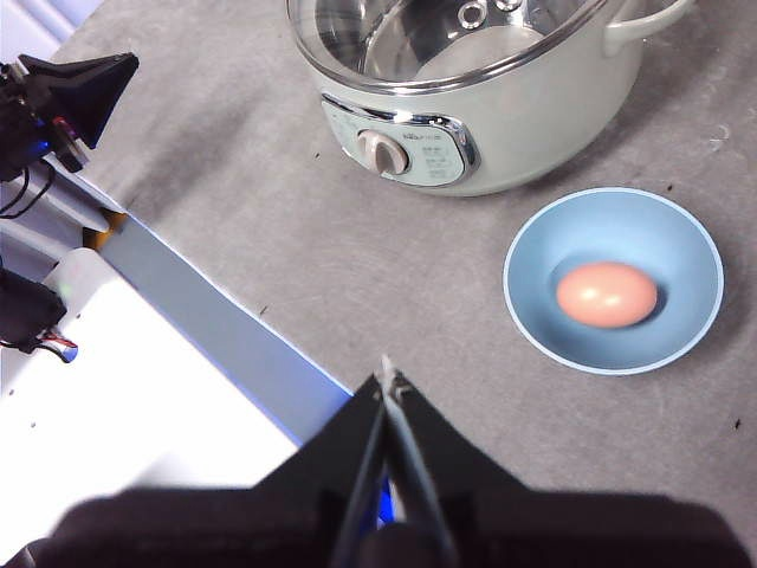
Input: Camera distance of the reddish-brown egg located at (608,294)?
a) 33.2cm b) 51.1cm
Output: a)
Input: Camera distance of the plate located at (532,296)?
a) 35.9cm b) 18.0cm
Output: a)
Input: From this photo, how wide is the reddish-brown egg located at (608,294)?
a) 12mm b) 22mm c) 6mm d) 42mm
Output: d)
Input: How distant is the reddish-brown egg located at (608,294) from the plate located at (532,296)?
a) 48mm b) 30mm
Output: a)
